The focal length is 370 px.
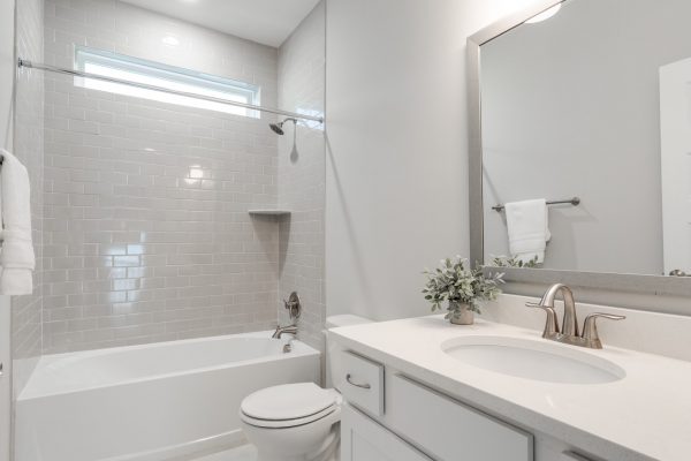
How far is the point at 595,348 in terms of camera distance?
3.26 ft

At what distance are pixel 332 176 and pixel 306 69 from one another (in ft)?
3.21

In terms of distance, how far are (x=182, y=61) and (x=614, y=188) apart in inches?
121

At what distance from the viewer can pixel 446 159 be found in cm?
165

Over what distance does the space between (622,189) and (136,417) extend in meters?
2.41

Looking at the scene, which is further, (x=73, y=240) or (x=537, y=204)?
(x=73, y=240)

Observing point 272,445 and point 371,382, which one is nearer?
point 371,382

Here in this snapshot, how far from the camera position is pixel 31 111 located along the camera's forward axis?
2.13 m

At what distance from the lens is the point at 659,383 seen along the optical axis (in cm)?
76

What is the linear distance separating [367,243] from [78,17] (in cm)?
258

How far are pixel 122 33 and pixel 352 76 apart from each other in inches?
71.0

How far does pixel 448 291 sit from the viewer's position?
51.7 inches

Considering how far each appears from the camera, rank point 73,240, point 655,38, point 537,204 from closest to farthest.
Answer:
point 655,38 → point 537,204 → point 73,240

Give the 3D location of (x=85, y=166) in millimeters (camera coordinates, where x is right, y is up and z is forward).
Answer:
(-1814, 446, 2602)

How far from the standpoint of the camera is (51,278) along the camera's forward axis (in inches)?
97.7

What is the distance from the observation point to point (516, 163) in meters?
1.34

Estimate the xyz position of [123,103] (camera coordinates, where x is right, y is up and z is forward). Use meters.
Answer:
(-1.63, 0.93, 2.73)

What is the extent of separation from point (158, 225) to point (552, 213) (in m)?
2.66

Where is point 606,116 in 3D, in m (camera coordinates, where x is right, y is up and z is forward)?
(0.76, 0.33, 1.09)

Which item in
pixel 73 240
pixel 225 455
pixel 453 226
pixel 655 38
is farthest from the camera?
pixel 73 240

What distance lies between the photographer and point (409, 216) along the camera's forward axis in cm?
185

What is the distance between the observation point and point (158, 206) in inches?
112

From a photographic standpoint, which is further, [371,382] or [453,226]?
[453,226]
